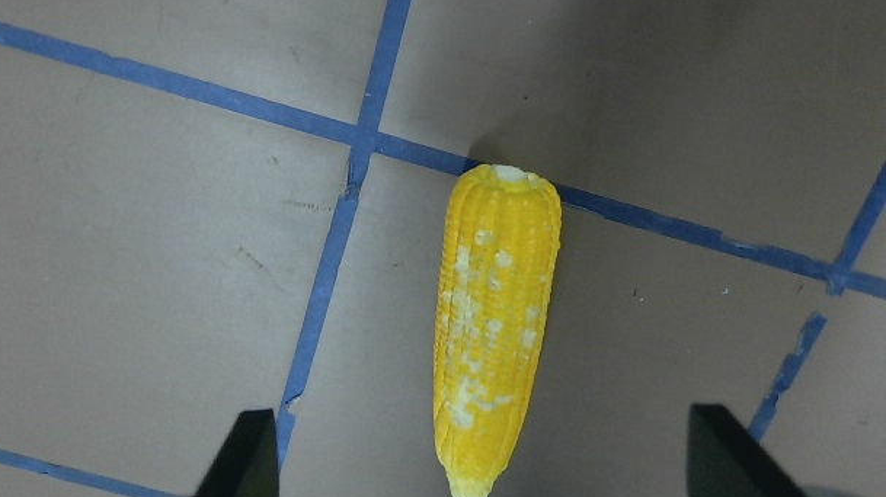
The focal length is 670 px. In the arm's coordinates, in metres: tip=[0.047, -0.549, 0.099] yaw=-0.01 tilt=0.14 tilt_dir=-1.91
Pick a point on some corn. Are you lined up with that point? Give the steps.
Corn: at (502, 214)
Where the gripper would land: (470, 263)
Gap right in the image: about 0.013 m
Gap up in the image: about 0.020 m
Image right, in the arm's axes = (cos(yaw), sin(yaw)) = (cos(-0.01), sin(-0.01)) = (1.000, -0.010)
Image up, in the arm's axes = (-sin(yaw), cos(yaw)) = (0.010, 1.000)
Move = gap right * image right + gap up * image up = 0.013 * (1.000, -0.010) + 0.020 * (0.010, 1.000) = (0.013, 0.020) m
Goal = tip + move = (0.047, -0.549) + (0.013, 0.020) = (0.060, -0.529) m
Length of the move = sqrt(0.013^2 + 0.020^2) = 0.024 m
Lined up (within 0.02 m)? 0.024 >= 0.02, so no
